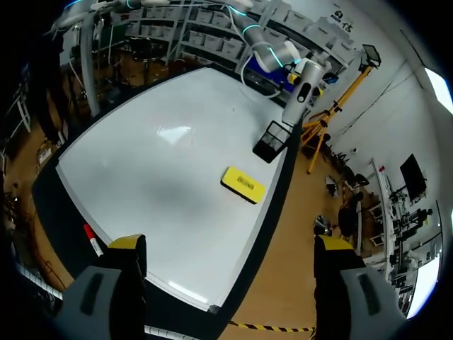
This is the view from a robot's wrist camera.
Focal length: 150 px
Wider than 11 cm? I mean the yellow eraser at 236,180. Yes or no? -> No.
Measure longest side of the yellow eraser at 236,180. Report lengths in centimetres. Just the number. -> 11.0
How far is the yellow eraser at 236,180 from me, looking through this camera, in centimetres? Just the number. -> 36.5
